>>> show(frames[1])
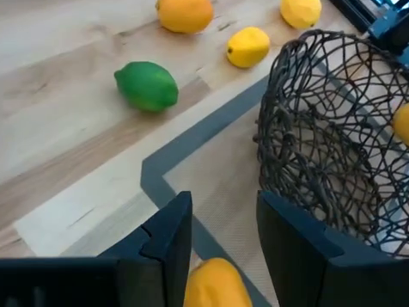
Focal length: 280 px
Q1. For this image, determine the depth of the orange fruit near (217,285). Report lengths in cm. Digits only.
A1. 22.6

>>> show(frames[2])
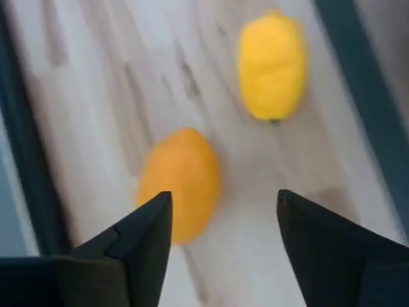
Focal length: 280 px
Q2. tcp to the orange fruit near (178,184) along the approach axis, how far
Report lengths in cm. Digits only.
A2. 5.6

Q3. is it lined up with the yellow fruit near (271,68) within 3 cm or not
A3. No.

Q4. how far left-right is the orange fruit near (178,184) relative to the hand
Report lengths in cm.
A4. left: 2.3

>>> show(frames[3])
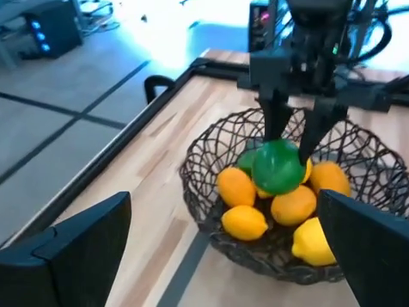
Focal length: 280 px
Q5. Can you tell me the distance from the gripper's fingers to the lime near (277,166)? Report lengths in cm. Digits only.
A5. 25.1

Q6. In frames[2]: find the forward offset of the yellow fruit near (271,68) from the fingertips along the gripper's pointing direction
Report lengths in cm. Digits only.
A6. 7.7

